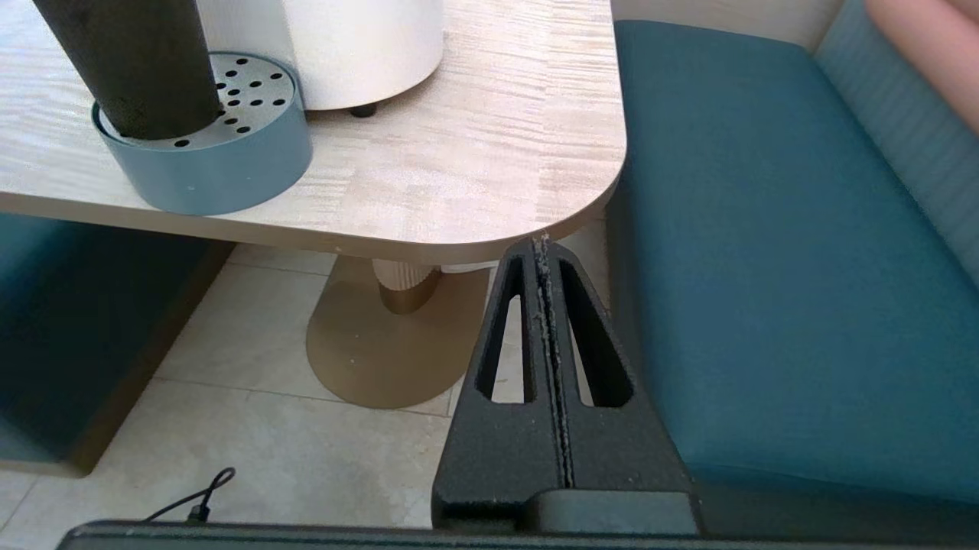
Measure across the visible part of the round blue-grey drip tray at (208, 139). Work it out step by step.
True size ≈ 11.1 cm
Endpoints: (126, 175), (301, 100)
Apparent size = √((301 − 126)² + (175 − 100)²) = 190 px
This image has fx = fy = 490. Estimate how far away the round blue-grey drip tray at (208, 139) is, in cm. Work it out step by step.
Distance from the camera = focal length × true size / apparent size = 490 × 11.1 / 190 = 28.6 cm
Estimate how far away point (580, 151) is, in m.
0.352
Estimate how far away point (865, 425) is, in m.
0.508
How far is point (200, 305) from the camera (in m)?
1.064
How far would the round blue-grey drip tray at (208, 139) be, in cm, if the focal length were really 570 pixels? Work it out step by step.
Distance from the camera = focal length × true size / apparent size = 570 × 11.1 / 190 = 33.3 cm
